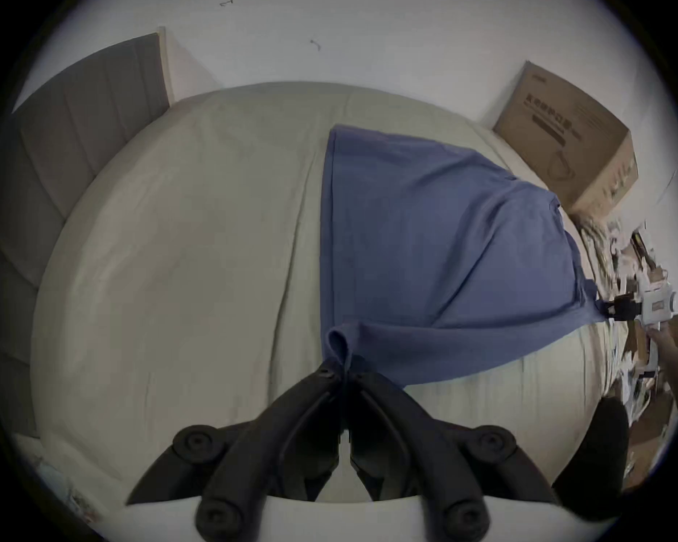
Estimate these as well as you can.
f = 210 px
Prompt: If you measured from the camera, would the surface at 426,331 or the surface at 210,353 be closer?
Response: The surface at 210,353

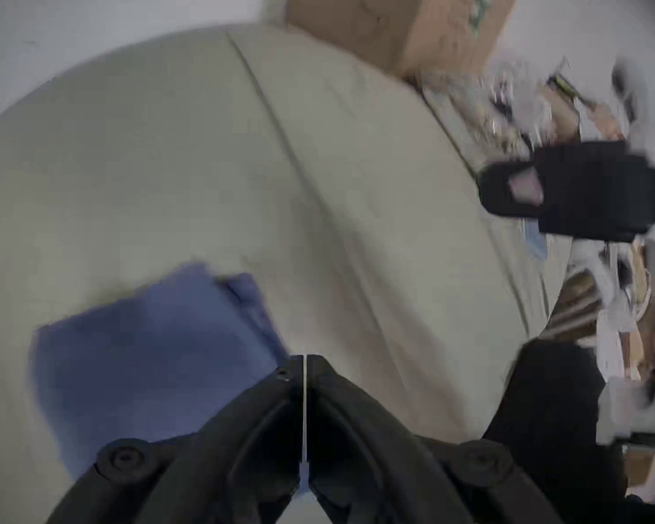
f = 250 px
Prompt: If you measured from the camera, would the surface at 103,158 or the surface at 169,306 be closer?
Response: The surface at 169,306

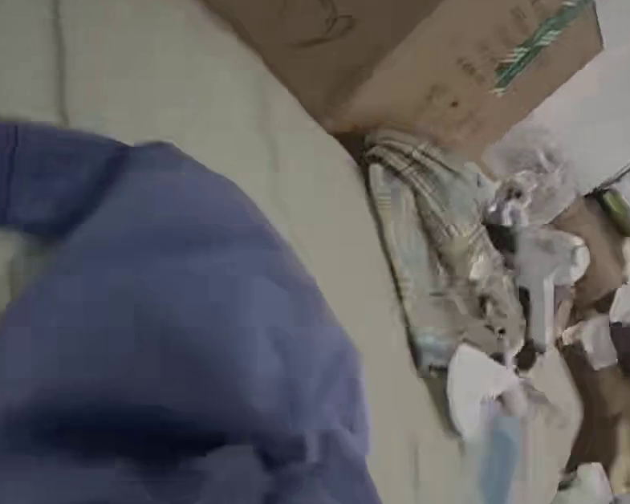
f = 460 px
Prompt: If you measured from the camera, would the surface at 392,416 or the surface at 312,197 be closer?
Response: The surface at 392,416

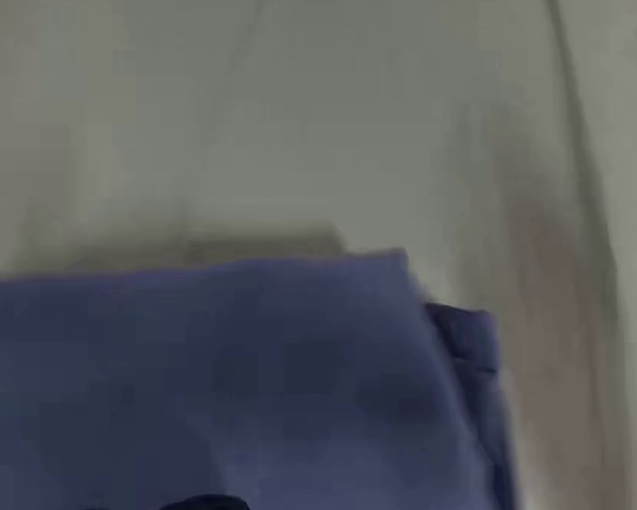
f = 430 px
Prompt: If you measured from the camera, would the surface at 272,457 or the surface at 151,265 be closer?
Response: The surface at 272,457

